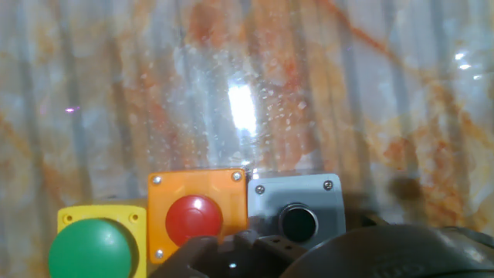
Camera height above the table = 34.4 centimeters
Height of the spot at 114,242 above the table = 8.7 centimeters
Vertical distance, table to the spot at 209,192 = 6.5 centimeters
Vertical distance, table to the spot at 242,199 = 6.5 centimeters
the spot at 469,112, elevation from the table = 0.0 centimeters
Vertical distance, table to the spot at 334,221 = 7.5 centimeters
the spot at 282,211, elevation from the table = 8.1 centimeters
